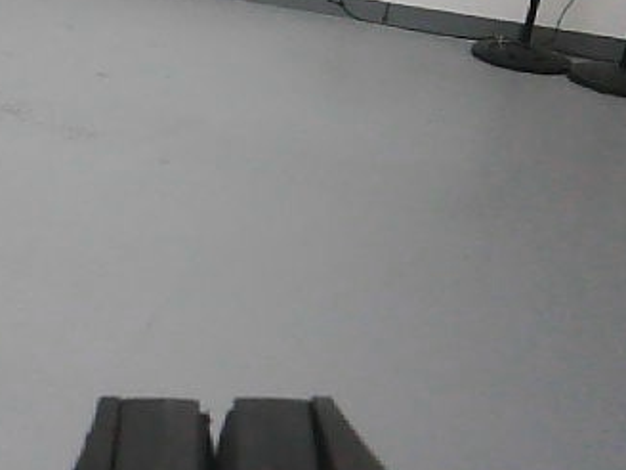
Tell me which of pixel (123, 180) and pixel (229, 295) is more distant from the lens.
=> Probably pixel (123, 180).
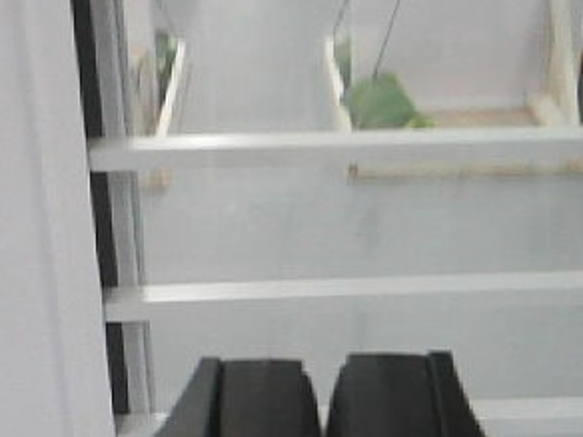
Tell me which of pixel (266, 436) and pixel (458, 284) is more distant from the lens.
=> Probably pixel (458, 284).
